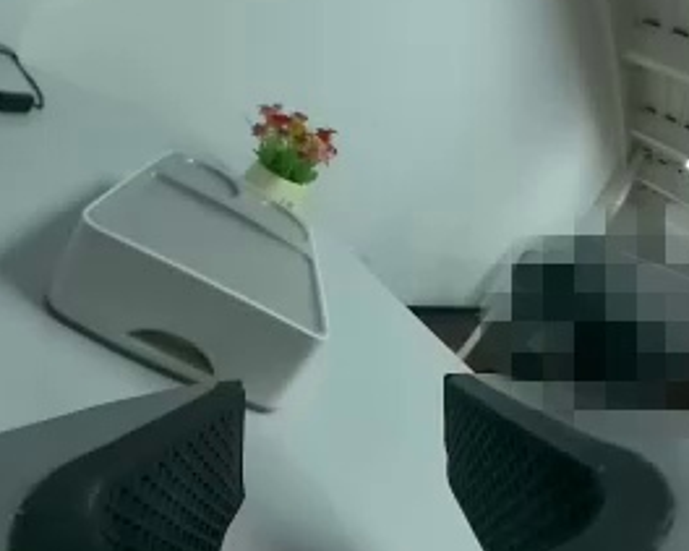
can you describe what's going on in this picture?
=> a gripper with two dark, textured fingers is held over a white table. on the table there's a pale box-like object with a cutout in its side, and a little pot of red flowers sits behind it. part of the right side is pixelated, and a bit of a black item with a cord shows at the left edge.
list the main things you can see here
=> pale box-like object, potted flowers, white table, gripper fingers, black corded item
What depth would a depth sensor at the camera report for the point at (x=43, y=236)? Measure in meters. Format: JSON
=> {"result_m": 0.304}
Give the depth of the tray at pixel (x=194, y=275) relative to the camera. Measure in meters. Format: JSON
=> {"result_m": 0.244}
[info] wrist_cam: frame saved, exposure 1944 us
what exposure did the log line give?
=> 1944 us
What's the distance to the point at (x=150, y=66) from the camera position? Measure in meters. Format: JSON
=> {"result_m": 0.775}
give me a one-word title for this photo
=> tabletop
